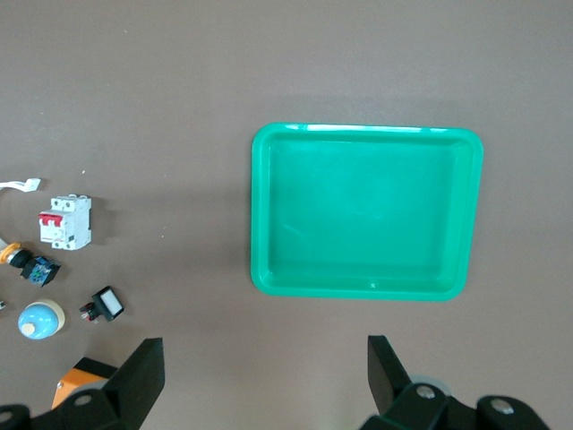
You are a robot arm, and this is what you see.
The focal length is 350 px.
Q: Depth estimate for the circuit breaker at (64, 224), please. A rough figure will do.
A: 49 cm
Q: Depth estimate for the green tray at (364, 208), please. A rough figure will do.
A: 54 cm
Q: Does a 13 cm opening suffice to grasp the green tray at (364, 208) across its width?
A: No
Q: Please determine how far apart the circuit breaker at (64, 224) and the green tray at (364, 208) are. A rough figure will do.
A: 44 cm
